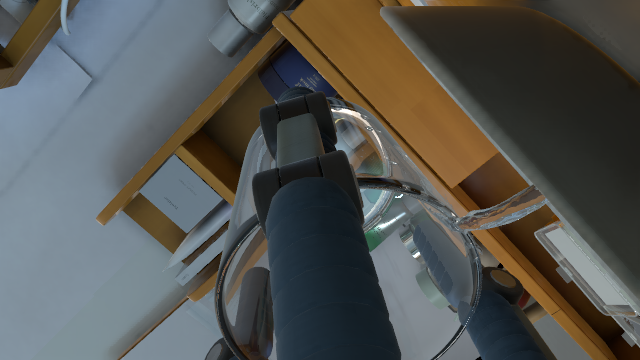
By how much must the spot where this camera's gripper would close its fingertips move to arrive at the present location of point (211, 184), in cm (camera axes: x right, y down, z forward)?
(-13.8, -1.3, 40.6)

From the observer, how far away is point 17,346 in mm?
827

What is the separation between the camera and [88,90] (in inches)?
25.64

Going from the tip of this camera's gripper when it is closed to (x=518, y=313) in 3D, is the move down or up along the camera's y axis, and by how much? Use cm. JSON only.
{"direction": "down", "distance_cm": 2.4}

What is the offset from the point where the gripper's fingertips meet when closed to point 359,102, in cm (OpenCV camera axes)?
(3.7, -10.1, 33.2)

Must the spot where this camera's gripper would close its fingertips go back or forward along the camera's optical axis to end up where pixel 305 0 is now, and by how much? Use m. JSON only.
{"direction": "forward", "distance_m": 0.299}

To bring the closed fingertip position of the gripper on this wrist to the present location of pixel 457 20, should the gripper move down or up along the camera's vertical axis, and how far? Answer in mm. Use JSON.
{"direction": "up", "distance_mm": 48}

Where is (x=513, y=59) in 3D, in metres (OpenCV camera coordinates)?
(0.032, -0.020, 0.079)

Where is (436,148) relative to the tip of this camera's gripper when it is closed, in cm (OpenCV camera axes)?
(12.3, -5.3, 34.3)

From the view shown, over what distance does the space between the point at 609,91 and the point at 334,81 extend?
1.426ft

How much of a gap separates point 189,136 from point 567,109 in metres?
0.55

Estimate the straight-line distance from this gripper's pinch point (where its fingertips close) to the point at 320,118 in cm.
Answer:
6.6

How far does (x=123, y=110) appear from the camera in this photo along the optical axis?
658 millimetres

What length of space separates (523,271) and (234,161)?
0.39 metres

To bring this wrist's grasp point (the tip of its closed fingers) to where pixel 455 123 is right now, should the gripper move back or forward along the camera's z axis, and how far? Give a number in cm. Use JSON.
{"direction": "forward", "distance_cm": 33.1}

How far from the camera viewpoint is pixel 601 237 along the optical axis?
0.07 metres

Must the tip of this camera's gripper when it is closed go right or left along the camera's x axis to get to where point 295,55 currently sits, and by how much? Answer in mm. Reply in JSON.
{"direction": "left", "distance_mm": 32}

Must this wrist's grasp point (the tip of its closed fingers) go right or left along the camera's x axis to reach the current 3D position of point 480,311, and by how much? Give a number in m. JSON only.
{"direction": "right", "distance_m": 0.044}

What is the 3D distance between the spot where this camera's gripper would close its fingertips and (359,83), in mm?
348

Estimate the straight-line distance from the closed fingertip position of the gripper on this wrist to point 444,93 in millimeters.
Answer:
362
